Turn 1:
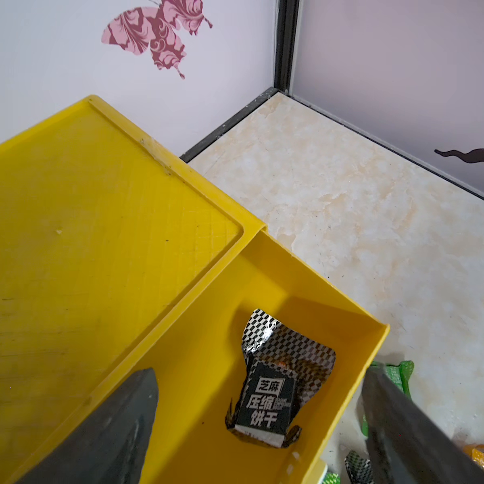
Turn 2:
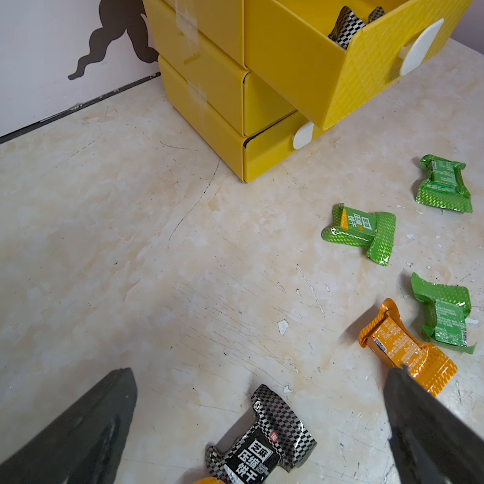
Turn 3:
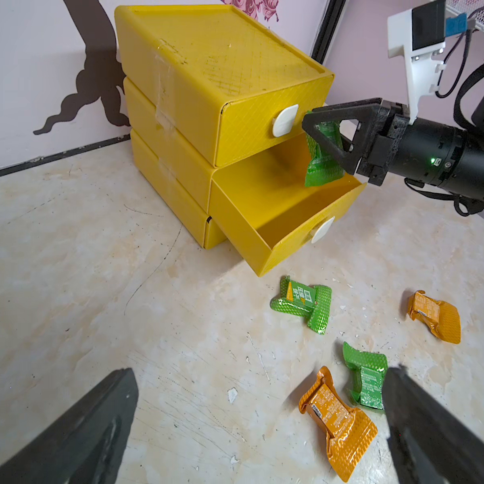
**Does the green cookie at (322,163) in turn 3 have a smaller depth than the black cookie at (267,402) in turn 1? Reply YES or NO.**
NO.

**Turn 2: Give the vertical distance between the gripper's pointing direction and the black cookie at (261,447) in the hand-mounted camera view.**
16.0 centimetres down.

